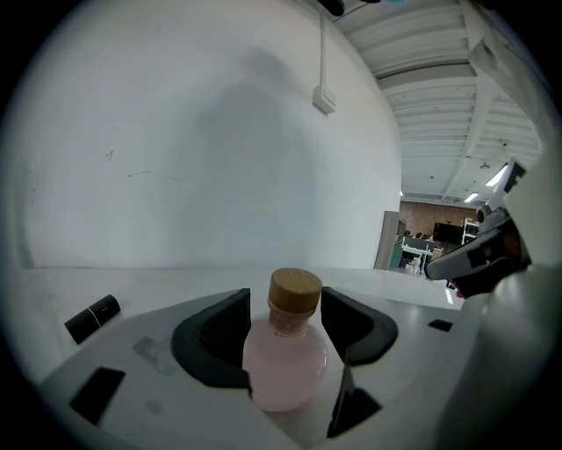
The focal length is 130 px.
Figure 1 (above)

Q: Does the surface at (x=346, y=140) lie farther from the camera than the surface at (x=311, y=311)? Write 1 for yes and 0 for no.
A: 1
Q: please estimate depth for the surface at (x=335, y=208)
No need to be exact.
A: 50 cm
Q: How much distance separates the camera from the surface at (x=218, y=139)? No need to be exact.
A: 23 cm
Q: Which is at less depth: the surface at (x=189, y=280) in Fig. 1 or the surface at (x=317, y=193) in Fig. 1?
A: the surface at (x=189, y=280) in Fig. 1
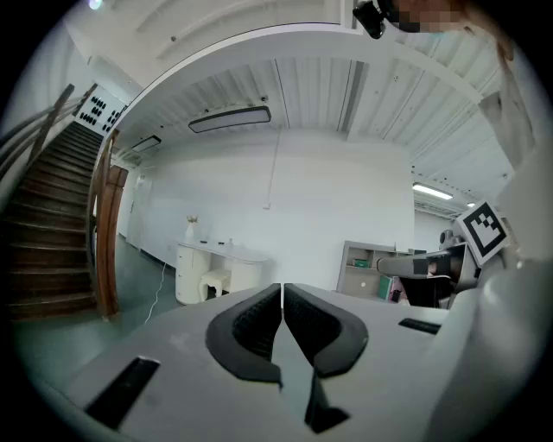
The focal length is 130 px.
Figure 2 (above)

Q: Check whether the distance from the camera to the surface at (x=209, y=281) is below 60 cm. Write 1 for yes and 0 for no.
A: 0
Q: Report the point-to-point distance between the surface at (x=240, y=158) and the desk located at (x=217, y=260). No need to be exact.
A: 148 cm
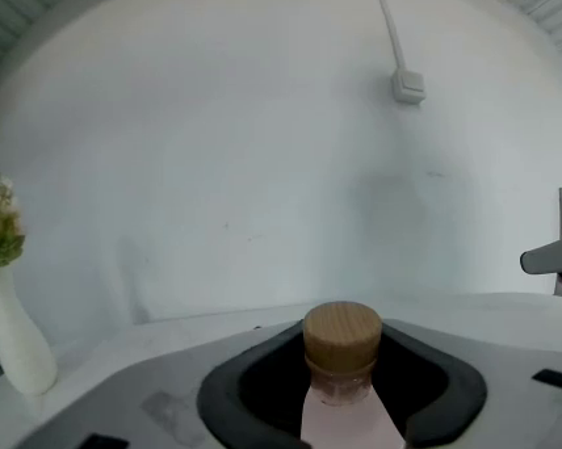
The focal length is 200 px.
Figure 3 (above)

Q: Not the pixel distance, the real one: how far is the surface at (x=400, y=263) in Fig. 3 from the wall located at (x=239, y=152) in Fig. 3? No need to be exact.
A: 50 cm
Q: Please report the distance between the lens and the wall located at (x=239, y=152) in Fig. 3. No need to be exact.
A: 47 cm
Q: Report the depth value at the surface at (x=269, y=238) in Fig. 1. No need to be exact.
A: 35 cm
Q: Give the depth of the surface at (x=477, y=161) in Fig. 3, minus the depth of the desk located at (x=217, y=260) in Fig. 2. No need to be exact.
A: -116 cm
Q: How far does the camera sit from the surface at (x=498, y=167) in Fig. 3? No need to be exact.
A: 41 cm
